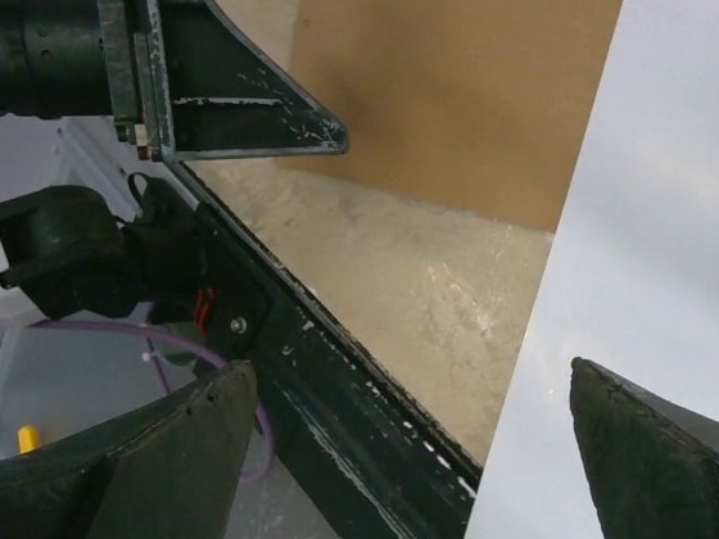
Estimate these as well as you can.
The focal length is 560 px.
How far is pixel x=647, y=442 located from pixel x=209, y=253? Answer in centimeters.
43.8

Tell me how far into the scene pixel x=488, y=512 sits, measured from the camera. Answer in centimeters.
32.7

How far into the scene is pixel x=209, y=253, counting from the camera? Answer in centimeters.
49.0

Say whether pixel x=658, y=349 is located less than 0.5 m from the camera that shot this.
yes

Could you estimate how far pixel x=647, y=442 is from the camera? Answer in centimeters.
9.2

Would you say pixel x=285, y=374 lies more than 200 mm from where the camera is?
yes

